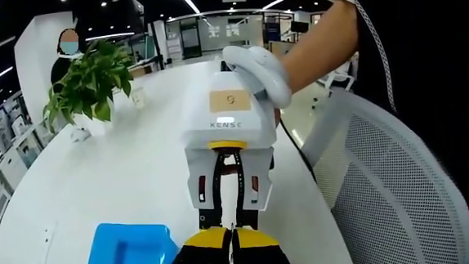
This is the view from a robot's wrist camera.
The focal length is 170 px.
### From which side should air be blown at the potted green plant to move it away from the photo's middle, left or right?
right

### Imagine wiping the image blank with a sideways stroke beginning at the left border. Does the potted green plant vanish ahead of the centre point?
yes

